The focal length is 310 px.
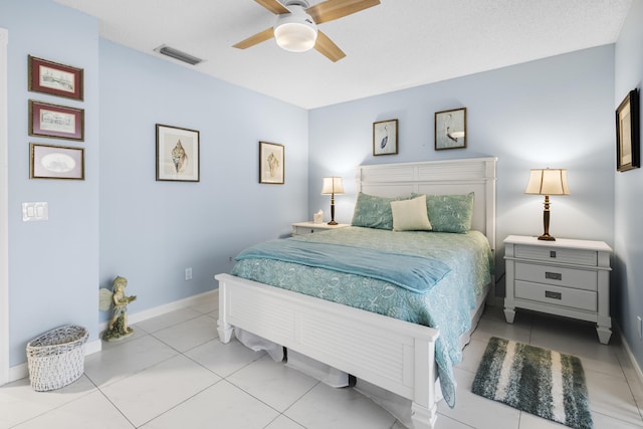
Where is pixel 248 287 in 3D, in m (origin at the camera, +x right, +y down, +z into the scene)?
(-0.52, 0.52, 2.21)

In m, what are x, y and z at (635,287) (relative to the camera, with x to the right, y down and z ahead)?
(2.10, 0.49, 2.07)

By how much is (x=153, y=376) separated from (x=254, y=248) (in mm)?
1052

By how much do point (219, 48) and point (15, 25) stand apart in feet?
4.40

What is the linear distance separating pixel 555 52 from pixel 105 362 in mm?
4564

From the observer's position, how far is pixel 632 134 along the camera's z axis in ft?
6.70

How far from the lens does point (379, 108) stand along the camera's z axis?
4125 millimetres

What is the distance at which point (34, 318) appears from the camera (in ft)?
6.65

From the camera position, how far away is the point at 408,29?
2439 millimetres

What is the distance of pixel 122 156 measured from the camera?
273 centimetres

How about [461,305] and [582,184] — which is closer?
[461,305]

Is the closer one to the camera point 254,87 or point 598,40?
point 598,40

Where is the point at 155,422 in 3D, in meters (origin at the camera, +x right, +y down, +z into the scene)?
(-0.86, 1.08, 1.60)

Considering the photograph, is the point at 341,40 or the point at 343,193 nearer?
the point at 341,40

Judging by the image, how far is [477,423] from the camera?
1.59m

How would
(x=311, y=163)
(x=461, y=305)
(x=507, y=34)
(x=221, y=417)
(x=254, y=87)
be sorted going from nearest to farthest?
1. (x=221, y=417)
2. (x=461, y=305)
3. (x=507, y=34)
4. (x=254, y=87)
5. (x=311, y=163)

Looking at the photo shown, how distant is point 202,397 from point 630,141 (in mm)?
3198

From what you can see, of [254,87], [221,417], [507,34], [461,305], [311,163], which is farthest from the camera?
[311,163]

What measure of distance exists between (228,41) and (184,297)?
2.52 m

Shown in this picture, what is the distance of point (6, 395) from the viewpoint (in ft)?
5.97

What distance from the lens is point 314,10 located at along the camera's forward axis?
186 cm

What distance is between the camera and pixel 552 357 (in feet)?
7.32

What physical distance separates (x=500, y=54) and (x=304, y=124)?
271 cm
